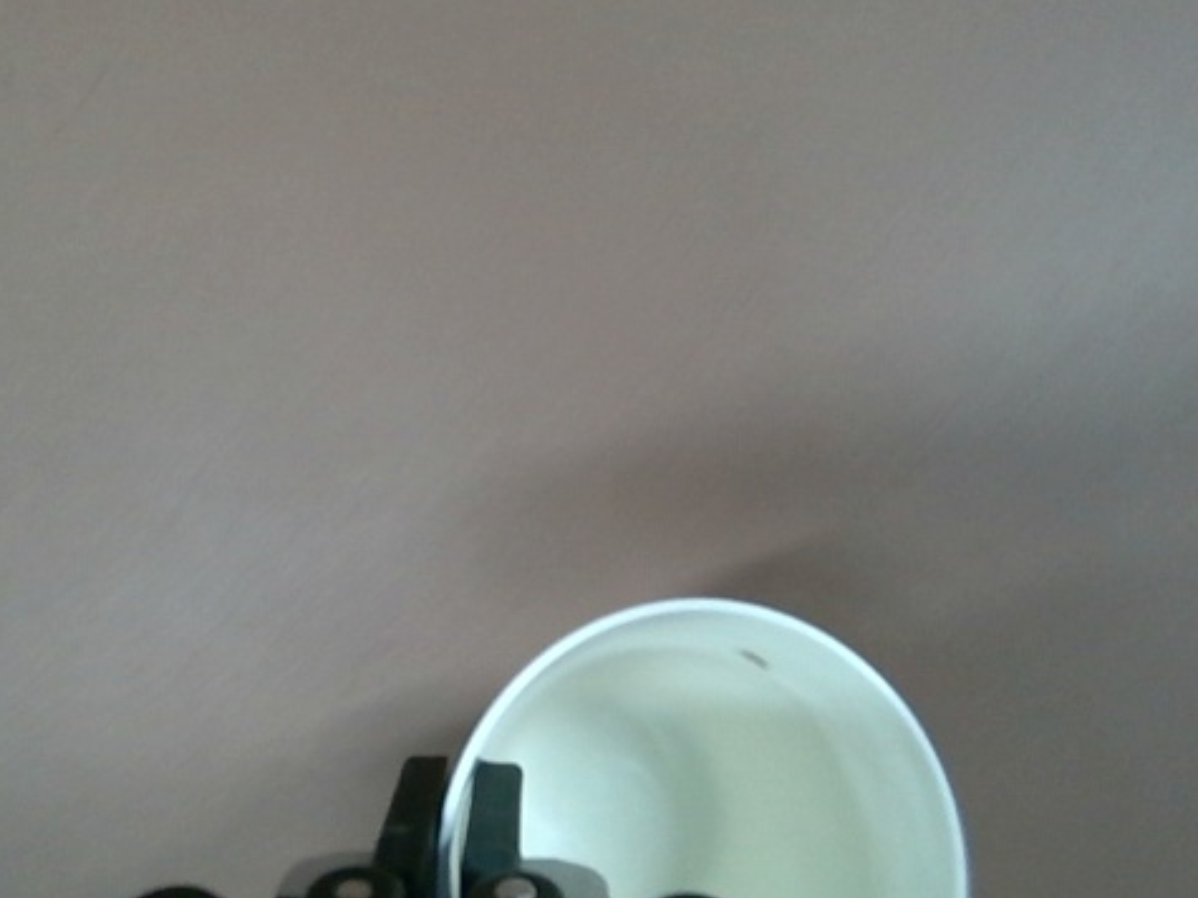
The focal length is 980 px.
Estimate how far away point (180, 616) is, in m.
0.229
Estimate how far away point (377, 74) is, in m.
0.233
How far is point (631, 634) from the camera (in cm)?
17.6
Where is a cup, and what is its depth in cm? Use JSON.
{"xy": [704, 745], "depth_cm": 20.4}
